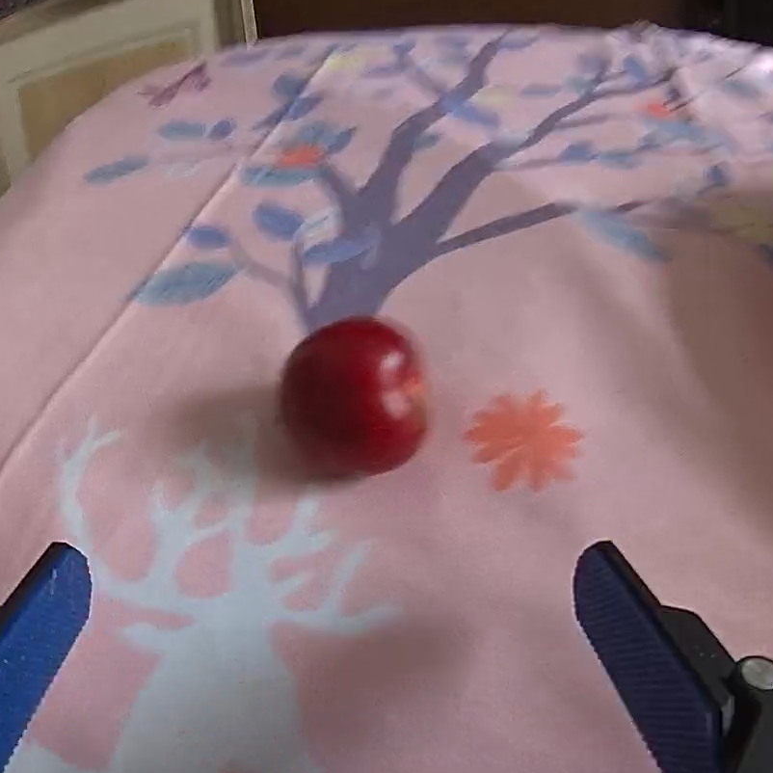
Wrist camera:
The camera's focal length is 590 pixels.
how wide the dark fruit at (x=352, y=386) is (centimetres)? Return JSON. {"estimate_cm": 3.7}
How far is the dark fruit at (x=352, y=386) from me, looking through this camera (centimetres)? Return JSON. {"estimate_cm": 14.1}
